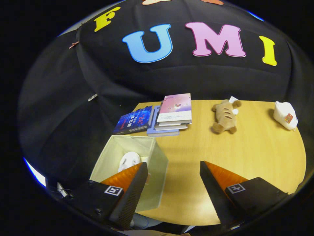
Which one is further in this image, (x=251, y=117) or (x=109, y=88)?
(x=109, y=88)

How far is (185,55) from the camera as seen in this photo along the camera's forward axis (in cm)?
53.2

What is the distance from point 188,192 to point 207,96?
68.4 centimetres

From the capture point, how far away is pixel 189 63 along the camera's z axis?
22.11 inches

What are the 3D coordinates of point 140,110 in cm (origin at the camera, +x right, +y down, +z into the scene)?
(-10.6, -5.1, 67.6)

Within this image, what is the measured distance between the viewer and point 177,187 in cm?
31.2

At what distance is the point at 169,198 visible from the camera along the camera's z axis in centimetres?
28.4

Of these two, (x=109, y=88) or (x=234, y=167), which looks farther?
(x=109, y=88)

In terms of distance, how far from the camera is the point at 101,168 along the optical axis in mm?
313

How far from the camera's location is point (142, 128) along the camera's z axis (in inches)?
22.10

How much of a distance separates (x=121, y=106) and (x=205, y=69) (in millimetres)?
807

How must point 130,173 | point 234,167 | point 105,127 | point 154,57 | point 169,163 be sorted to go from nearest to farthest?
point 130,173, point 234,167, point 169,163, point 154,57, point 105,127

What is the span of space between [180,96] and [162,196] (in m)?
0.60

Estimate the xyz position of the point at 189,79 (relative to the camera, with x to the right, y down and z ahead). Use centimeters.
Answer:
(20.3, -29.7, 64.4)

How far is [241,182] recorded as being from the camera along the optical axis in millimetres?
61

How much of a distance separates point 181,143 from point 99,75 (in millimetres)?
909

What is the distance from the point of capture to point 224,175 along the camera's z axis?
0.275 feet
